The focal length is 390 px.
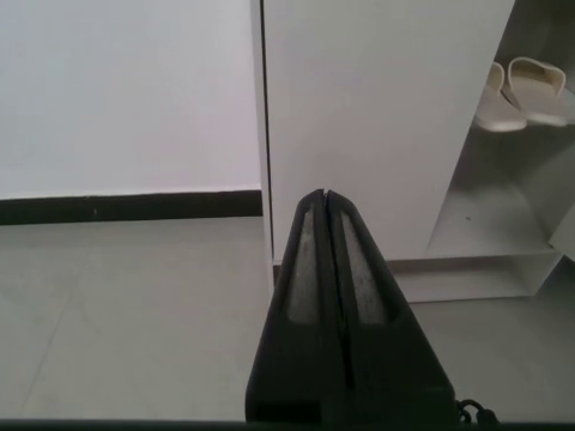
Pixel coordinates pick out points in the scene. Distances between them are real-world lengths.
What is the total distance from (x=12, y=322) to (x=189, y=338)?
374mm

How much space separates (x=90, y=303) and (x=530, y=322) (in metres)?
0.927

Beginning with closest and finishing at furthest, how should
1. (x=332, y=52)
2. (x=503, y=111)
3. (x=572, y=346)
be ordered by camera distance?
(x=332, y=52) → (x=503, y=111) → (x=572, y=346)

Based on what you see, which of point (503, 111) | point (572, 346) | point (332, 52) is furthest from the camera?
point (572, 346)

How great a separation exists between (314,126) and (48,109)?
0.608m

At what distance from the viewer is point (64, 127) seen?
0.838m

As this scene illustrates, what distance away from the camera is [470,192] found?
2.790ft

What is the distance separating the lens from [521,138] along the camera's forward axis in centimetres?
84.8

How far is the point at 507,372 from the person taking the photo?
735 mm

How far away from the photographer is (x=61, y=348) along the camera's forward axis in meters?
0.773

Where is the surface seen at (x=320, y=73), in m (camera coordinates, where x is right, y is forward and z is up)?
(0.039, 0.469, 0.169)

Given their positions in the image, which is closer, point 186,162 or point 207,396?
point 207,396

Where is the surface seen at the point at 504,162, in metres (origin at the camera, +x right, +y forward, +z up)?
(0.509, 0.912, 0.125)

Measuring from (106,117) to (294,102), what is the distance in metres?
0.517

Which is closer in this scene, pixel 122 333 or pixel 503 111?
pixel 503 111

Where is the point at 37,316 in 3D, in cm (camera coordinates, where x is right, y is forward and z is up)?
(-52.2, 82.3, -21.2)

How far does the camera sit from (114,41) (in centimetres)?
72.9

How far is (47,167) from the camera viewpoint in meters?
0.900

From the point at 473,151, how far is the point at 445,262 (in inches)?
11.19

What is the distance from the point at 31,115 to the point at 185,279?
1.523 ft

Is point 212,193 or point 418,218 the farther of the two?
point 212,193

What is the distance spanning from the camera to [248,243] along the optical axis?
951mm

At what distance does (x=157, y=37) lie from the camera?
0.727m
